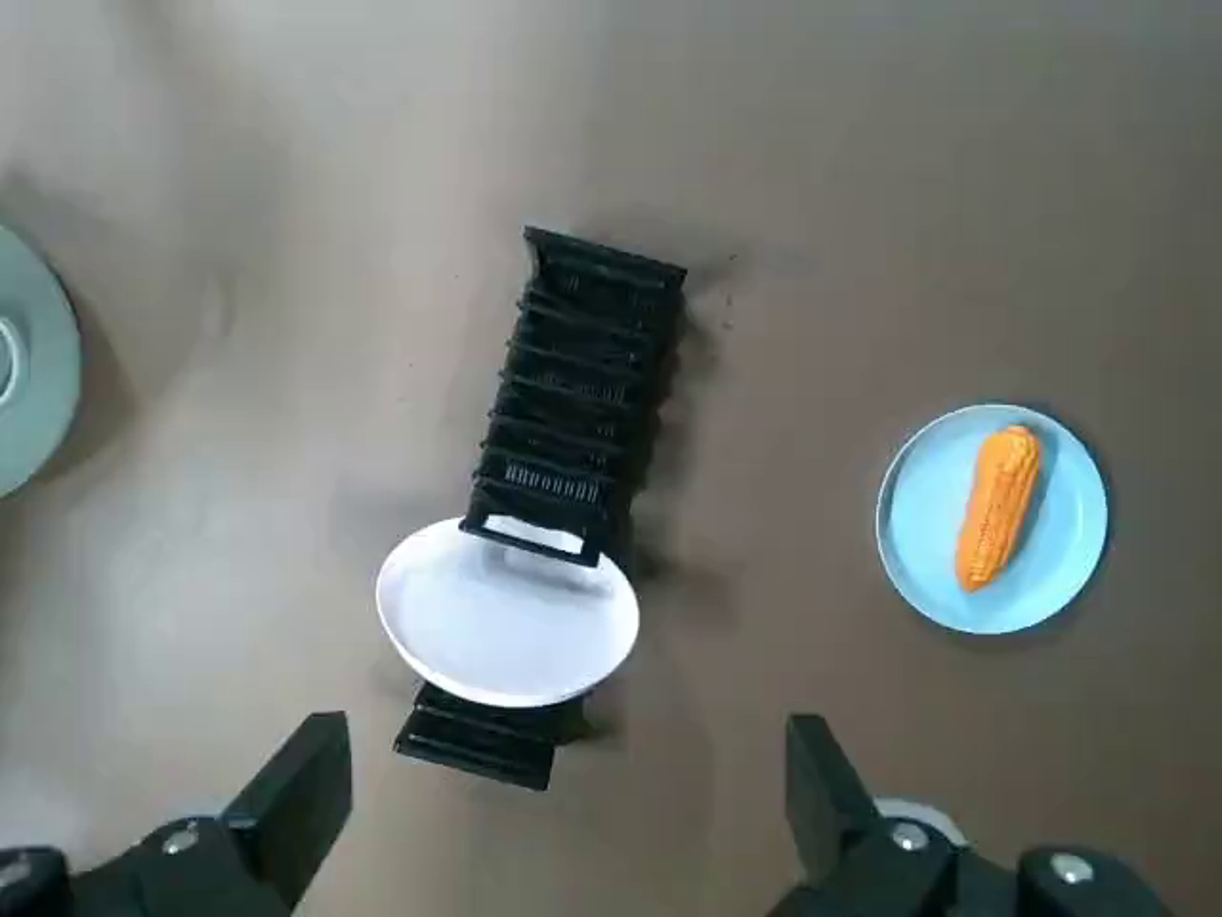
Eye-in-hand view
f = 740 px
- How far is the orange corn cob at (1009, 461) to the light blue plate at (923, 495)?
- roughly 2.7 inches
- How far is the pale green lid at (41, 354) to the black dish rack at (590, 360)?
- roughly 16.4 inches
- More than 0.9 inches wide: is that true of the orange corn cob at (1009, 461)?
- yes
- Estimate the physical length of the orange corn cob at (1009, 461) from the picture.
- roughly 5.0 inches
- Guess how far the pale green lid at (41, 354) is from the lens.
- roughly 21.8 inches
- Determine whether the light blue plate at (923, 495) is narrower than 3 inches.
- no
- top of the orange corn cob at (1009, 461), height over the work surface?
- roughly 1.7 inches
